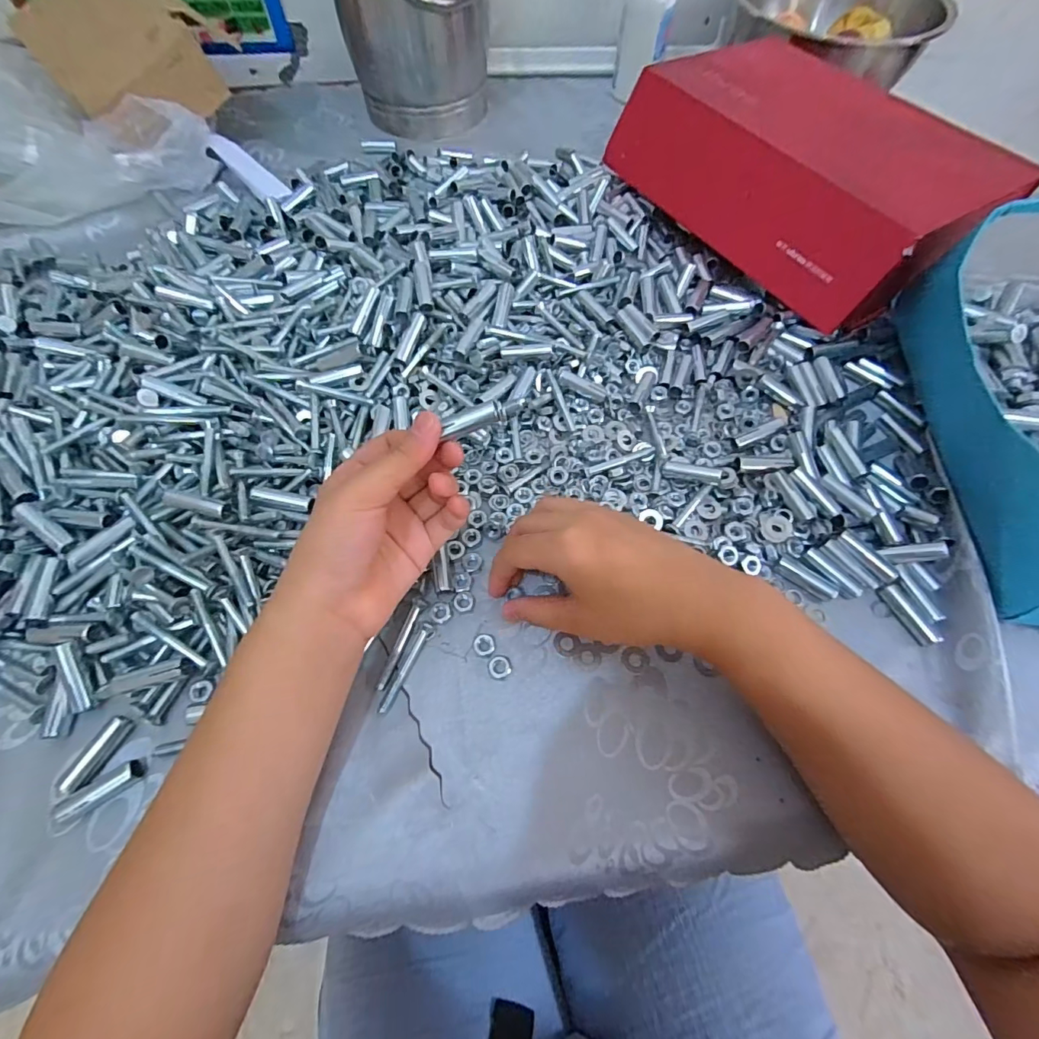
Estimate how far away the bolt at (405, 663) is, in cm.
28.7
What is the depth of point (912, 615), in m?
0.295
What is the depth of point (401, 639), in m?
0.290
